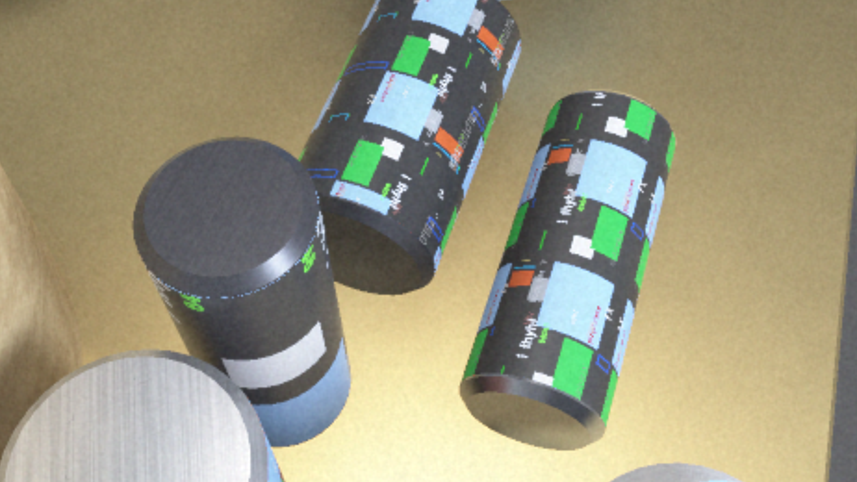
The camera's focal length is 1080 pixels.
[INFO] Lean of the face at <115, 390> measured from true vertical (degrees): 90
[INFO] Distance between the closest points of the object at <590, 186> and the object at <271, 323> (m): 0.042
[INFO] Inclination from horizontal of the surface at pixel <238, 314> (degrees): 90
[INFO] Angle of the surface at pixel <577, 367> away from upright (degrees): 63
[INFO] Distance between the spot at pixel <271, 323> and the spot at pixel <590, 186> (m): 0.142
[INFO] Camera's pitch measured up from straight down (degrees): 29
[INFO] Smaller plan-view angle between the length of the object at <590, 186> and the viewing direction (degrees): 19
